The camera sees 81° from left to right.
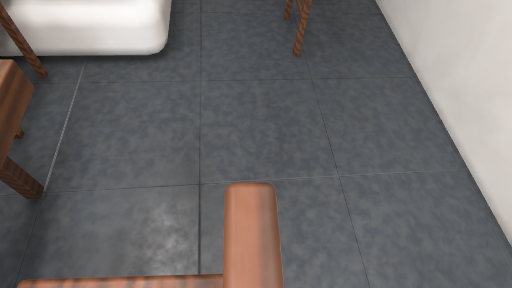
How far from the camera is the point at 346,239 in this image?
1.196 metres

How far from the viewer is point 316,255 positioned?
3.783 feet

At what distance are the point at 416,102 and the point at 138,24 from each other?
1507 mm

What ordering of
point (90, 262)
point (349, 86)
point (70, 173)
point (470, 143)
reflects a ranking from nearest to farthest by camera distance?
point (90, 262)
point (70, 173)
point (470, 143)
point (349, 86)

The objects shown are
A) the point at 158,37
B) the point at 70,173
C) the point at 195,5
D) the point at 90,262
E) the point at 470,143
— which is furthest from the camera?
the point at 195,5

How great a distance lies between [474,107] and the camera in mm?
1379

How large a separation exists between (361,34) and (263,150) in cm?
113.3

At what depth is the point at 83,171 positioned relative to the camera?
4.195 ft

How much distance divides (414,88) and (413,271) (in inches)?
40.35

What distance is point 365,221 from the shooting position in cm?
124.4

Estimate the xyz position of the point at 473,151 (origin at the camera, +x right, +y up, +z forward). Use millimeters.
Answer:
(1010, -35, 1395)

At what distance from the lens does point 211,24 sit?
74.90 inches

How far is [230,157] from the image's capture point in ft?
4.490

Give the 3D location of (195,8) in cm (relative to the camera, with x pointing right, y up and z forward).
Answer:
(-40.0, 89.6, 198.5)

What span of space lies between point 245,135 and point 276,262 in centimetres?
120.5

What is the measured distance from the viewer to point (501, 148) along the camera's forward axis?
1.254 meters

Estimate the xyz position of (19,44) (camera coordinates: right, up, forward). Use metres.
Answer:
(-1.082, 0.455, 1.375)

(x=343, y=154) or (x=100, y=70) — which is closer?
(x=343, y=154)

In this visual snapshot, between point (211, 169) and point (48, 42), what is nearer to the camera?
point (211, 169)

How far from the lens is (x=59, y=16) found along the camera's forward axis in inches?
55.04

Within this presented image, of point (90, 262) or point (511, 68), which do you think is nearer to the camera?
point (90, 262)

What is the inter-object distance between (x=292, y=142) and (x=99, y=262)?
0.929 metres

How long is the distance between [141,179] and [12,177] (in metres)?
0.430
